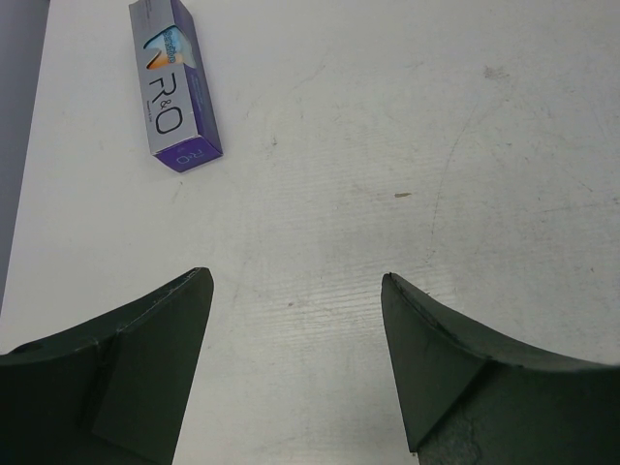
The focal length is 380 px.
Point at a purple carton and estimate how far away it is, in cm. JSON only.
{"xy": [181, 130], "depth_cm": 32.2}
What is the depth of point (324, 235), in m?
0.308
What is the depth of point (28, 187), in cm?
40.5
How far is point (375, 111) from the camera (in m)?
0.329
